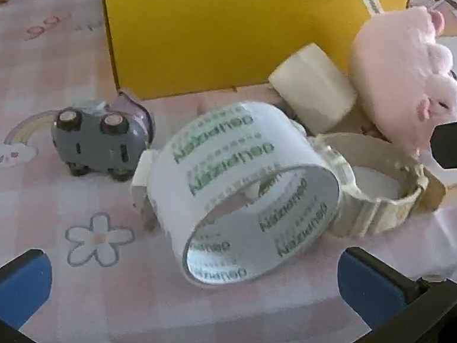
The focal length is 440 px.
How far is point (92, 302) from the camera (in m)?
0.213
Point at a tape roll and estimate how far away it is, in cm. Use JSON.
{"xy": [225, 235], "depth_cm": 24.0}
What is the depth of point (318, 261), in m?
0.226
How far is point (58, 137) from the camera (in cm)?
26.4
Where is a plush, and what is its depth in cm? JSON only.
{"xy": [400, 72], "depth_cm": 26.5}
